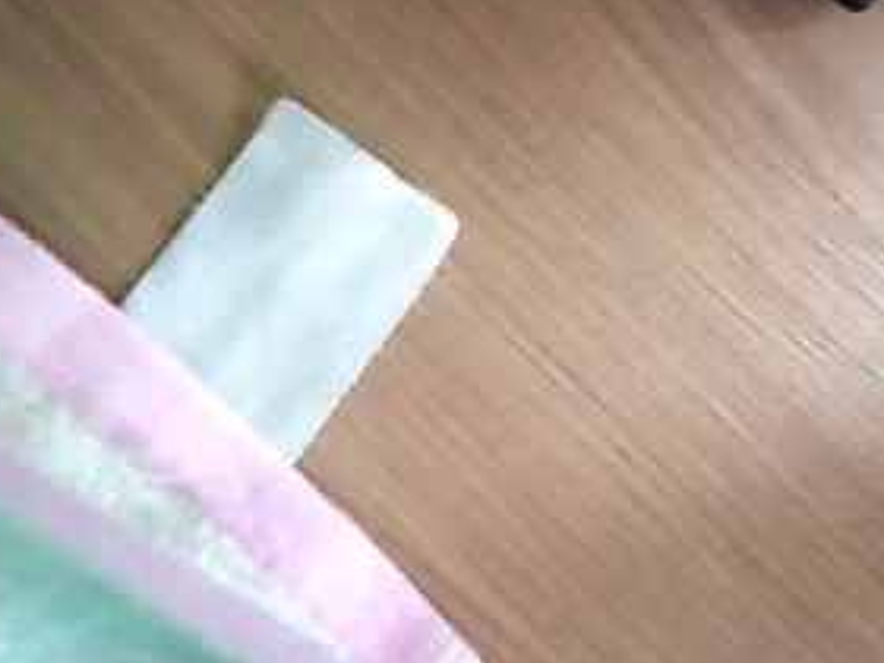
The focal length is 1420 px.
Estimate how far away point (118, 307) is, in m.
0.179
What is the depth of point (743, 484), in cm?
18.8
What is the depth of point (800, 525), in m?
0.188
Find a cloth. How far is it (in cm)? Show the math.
Location: (292, 273)
Edge pixels: (208, 382), (375, 160)
Span in the image = sqrt((375 - 208)^2 + (382 - 160)^2) = 278 px
True span ≈ 3.7 cm
Distance from the camera = focal length * true span / span in the image = 1420 * 3.7 / 278 = 18.9 cm
